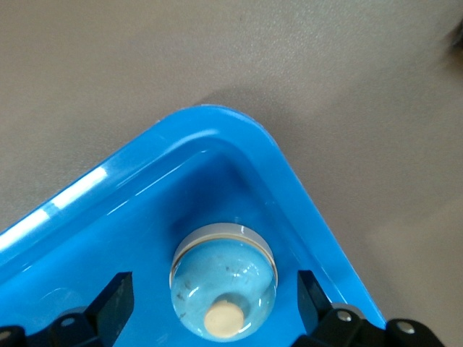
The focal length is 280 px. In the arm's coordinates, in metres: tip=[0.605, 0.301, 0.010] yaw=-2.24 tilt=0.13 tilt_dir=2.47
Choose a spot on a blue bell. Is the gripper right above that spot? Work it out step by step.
Blue bell: pixel (223, 283)
Going straight down, the gripper lands at: (214, 276)
Offset right in the picture ~ 0.006 m
Offset up in the picture ~ 0.012 m (measured parallel to the ground, though from here the point appears below the landing spot)
Picture right, in the arm's axes = (cos(yaw), sin(yaw)) = (cos(-2.24), sin(-2.24)) = (-0.620, -0.784)
Picture up, in the arm's axes = (-sin(yaw), cos(yaw)) = (0.784, -0.620)
Move = offset right * picture right + offset up * picture up = 0.006 * (-0.620, -0.784) + 0.012 * (0.784, -0.620) = (0.006, -0.012) m
Goal = tip + move = (0.605, 0.301) + (0.006, -0.012) = (0.611, 0.289) m
Length of the move = sqrt(0.006**2 + (-0.012)**2) = 0.013 m
Lined up (within 0.02 m)? 0.013 < 0.02, so yes
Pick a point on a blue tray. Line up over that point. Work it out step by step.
Blue tray: pixel (239, 134)
Going straight down, the gripper lands at: (214, 276)
Offset right in the picture ~ 0.014 m
Offset up in the picture ~ 0.086 m
Picture right, in the arm's axes = (cos(yaw), sin(yaw)) = (cos(-2.24), sin(-2.24)) = (-0.620, -0.784)
Picture up, in the arm's axes = (-sin(yaw), cos(yaw)) = (0.784, -0.620)
Move = offset right * picture right + offset up * picture up = 0.014 * (-0.620, -0.784) + 0.086 * (0.784, -0.620) = (0.059, -0.064) m
Goal = tip + move = (0.605, 0.301) + (0.059, -0.064) = (0.664, 0.237) m
Length of the move = sqrt(0.059**2 + (-0.064)**2) = 0.087 m
Lined up already (within 0.02 m)? 0.087 >= 0.02, so no
